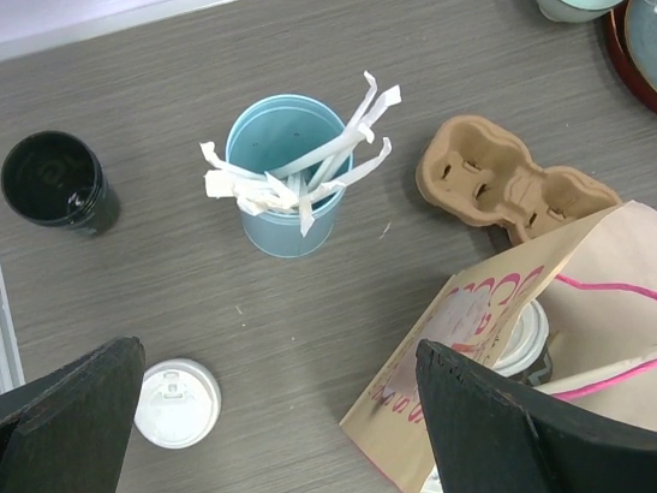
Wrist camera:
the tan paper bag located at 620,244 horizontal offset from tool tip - Right by 20.7 cm.
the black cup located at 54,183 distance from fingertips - 44.0 cm.
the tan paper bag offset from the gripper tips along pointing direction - 12.0 cm.
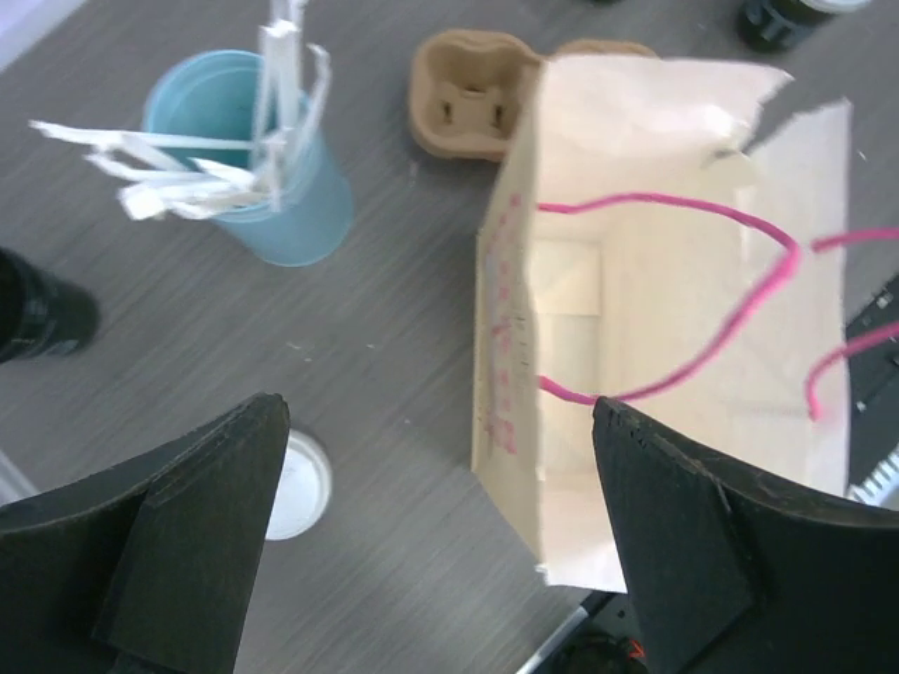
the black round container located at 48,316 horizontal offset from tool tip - Left by 28.8 cm.
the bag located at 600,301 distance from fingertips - 35.5 cm.
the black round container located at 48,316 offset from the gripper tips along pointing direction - 18.9 cm.
